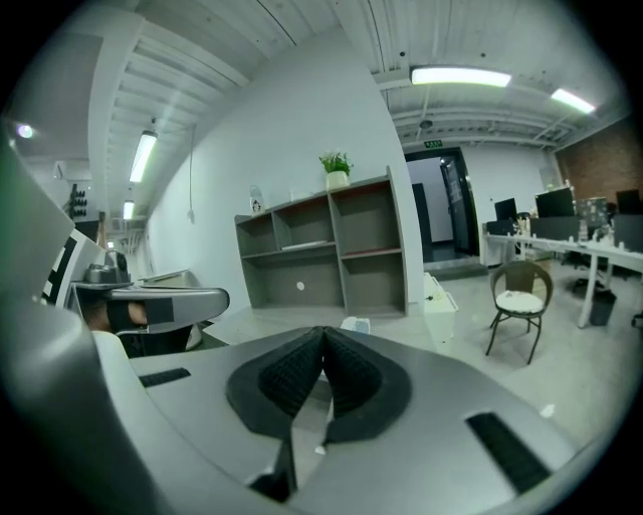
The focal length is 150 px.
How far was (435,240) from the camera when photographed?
10.316 ft

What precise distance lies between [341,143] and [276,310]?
947 millimetres

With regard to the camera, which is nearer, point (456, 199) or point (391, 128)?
point (391, 128)

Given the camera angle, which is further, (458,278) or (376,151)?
(458,278)

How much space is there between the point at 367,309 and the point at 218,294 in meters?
0.661

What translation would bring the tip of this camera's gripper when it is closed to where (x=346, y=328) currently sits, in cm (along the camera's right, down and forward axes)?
(7.9, 18.1, 34.4)

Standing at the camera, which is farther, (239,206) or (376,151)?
(239,206)

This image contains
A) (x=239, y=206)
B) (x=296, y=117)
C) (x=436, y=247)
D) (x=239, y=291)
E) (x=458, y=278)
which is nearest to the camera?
(x=296, y=117)

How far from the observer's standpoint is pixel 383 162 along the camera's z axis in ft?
1.939

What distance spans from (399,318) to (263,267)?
2.666 ft

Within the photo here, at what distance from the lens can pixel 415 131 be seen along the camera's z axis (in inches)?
75.78

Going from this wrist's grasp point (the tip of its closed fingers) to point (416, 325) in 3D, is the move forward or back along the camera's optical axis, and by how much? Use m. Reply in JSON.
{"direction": "forward", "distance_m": 0.354}

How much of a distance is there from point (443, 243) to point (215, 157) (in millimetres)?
4416

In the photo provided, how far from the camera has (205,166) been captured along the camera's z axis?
111.4cm

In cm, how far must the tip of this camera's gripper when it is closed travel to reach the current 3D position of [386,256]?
61.7

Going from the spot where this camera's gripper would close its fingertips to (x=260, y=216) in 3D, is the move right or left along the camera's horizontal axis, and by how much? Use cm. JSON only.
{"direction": "left", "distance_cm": 32.6}

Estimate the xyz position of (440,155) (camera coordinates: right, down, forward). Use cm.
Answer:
(242.7, -206.2, 234.0)

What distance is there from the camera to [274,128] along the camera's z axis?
30.37 inches

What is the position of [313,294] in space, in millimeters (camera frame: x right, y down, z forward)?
(-53, 218, 822)

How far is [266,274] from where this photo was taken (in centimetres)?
93.7

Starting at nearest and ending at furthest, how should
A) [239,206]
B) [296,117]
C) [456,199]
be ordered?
1. [296,117]
2. [239,206]
3. [456,199]

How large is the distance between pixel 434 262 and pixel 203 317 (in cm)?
350.9

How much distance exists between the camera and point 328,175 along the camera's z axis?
0.583 m

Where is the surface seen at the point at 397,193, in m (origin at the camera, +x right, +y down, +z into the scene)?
(0.319, -0.264, 0.592)

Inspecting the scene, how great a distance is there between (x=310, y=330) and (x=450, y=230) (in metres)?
4.231

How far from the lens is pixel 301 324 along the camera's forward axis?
2.047ft

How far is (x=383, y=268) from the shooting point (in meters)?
0.661
